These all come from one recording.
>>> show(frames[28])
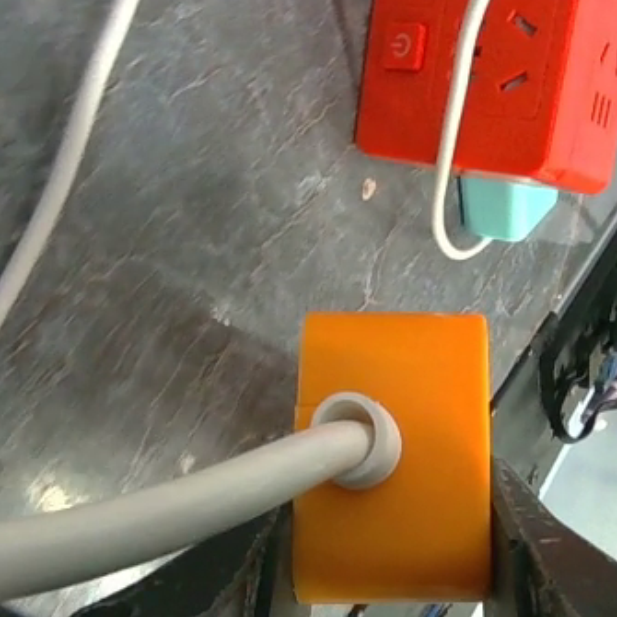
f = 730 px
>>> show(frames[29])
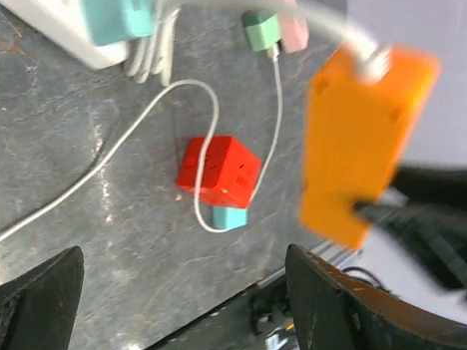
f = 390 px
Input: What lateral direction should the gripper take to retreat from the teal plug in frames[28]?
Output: left
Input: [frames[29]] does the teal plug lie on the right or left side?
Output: left
